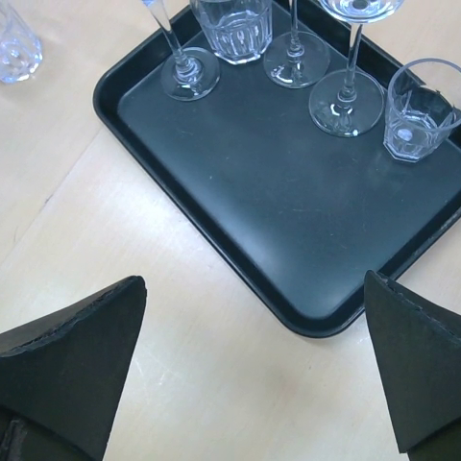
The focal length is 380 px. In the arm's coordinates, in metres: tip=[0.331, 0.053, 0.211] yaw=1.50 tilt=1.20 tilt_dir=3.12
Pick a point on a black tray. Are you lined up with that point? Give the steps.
Black tray: pixel (306, 208)
Spot straight below the gripper: (283, 320)
Offset right in the image ≈ 0.022 m
Offset up in the image ≈ 0.102 m
Image right, in the arm's axes = (cos(yaw), sin(yaw)) = (cos(1.50), sin(1.50)) = (0.071, 0.997)
Image up, in the arm's axes = (-sin(yaw), cos(yaw)) = (-0.997, 0.071)
Move = offset right × image right + offset up × image up = 0.022 × (0.071, 0.997) + 0.102 × (-0.997, 0.071) = (-0.100, 0.029) m
Goal = tip + move = (0.331, 0.053) + (-0.100, 0.029) = (0.231, 0.082) m
Length of the move = √((-0.100)² + 0.029²) = 0.104 m
Lined up (within 0.02 m)? 0.104 ≥ 0.02, so no
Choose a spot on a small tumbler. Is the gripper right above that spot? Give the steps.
Small tumbler: pixel (430, 95)
Spot straight below the gripper: (283, 320)
Offset right in the image ≈ 0.133 m
Offset up in the image ≈ 0.187 m
Image right, in the arm's axes = (cos(yaw), sin(yaw)) = (cos(1.50), sin(1.50)) = (0.071, 0.997)
Image up, in the arm's axes = (-sin(yaw), cos(yaw)) = (-0.997, 0.071)
Move = offset right × image right + offset up × image up = 0.133 × (0.071, 0.997) + 0.187 × (-0.997, 0.071) = (-0.177, 0.146) m
Goal = tip + move = (0.331, 0.053) + (-0.177, 0.146) = (0.154, 0.199) m
Length of the move = √((-0.177)² + 0.146²) = 0.229 m
Lined up (within 0.02 m)? 0.229 ≥ 0.02, so no
